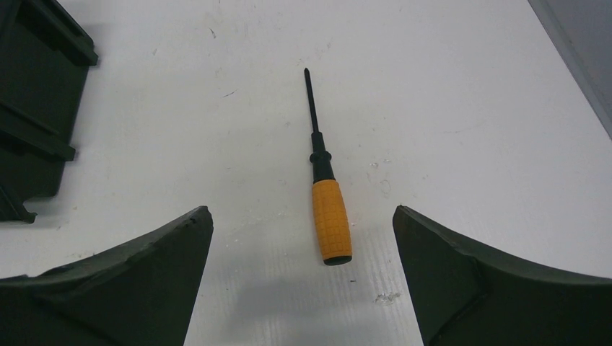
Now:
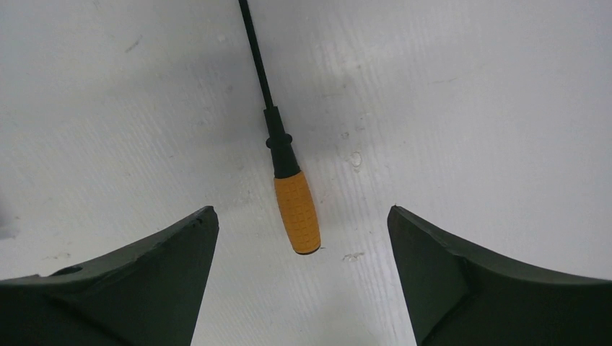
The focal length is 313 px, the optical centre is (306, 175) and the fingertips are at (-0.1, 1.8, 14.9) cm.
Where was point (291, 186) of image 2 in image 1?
[327, 186]
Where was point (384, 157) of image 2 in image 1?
[409, 187]
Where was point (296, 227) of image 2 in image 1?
[326, 229]
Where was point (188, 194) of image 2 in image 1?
[233, 203]
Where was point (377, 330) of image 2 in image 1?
out of view
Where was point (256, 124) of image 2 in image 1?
[303, 148]
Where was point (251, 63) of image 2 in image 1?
[306, 107]
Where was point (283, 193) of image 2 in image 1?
[319, 192]
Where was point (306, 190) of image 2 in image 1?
[339, 194]
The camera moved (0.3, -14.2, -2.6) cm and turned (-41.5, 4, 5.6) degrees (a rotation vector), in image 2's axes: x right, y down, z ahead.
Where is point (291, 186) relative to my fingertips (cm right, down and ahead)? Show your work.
In image 1: (327, 186)
Lens distortion: small
Corrected for the turn = (327, 186) rotated by (41.5, -4, -5.6) degrees = (294, -84)
Shift in y = -84 − 186 = -270 px
Pixels from centre = -84 − 175 = -259 px
Depth = (focal length × move down − pixels from centre × move ahead) ÷ shift = (313 × (-14.2) − (-259) × (-2.6)) ÷ (-270) = (-4444.6 − 673.4) ÷ (-270) = -5118 ÷ (-270) = 19.0 cm
Right of the camera = (x − centre x) × depth ÷ focal length = (291 − 306) × 19.0 ÷ 313 = -0.9 cm
Down from the camera = (y − centre y) × depth ÷ focal length = (186 − 175) × 19.0 ÷ 313 = 0.7 cm
From the fingertips = (right, down, depth) − fingertips = (-0.9, 0.7, 19.0) − (-0.1, 1.8, 14.9) = (-0.8, -1.1, 4.1) cm
Between the fingers? no
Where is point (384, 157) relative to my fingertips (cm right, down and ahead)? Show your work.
In image 1: (409, 187)
Lens distortion: small
Corrected for the turn = (409, 187) rotated by (41.5, -4, -5.6) degrees = (399, -92)
Shift in y = -92 − 157 = -249 px
Pixels from centre = -92 − 175 = -267 px
Depth = (focal length × move down − pixels from centre × move ahead) ÷ shift = (313 × (-14.2) − (-267) × (-2.6)) ÷ (-249) = (-4444.6 − 694.2) ÷ (-249) = -5138.8 ÷ (-249) = 20.6 cm
Right of the camera = (x − centre x) × depth ÷ focal length = (384 − 306) × 20.6 ÷ 313 = 5.1 cm
Down from the camera = (y − centre y) × depth ÷ focal length = (157 − 175) × 20.6 ÷ 313 = -1.2 cm
From the fingertips = (right, down, depth) − fingertips = (5.1, -1.2, 20.6) − (-0.1, 1.8, 14.9) = (5.2, -3.0, 5.7) cm
Between the fingers? no
